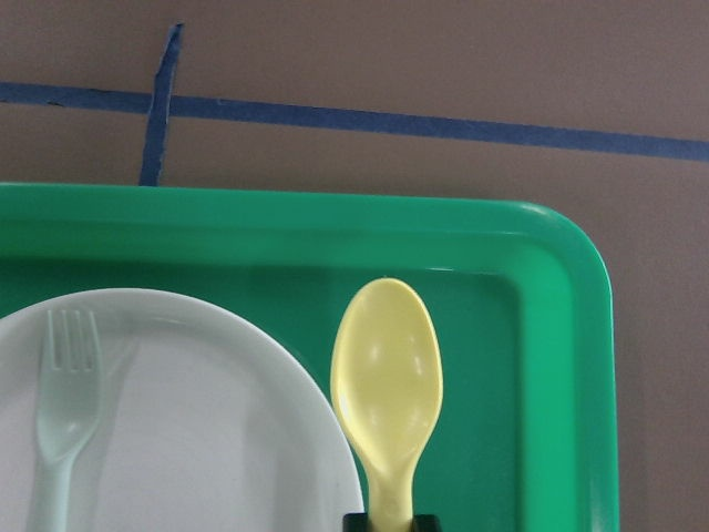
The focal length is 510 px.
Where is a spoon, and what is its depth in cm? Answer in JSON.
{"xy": [388, 382], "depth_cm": 15.5}
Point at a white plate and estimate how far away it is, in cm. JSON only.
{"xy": [198, 442], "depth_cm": 20.6}
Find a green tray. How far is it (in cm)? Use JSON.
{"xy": [553, 238], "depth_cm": 20.1}
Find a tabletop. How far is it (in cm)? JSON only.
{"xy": [388, 55], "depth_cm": 24.2}
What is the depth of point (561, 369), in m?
0.207
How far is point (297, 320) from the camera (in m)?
0.221
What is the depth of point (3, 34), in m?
0.236
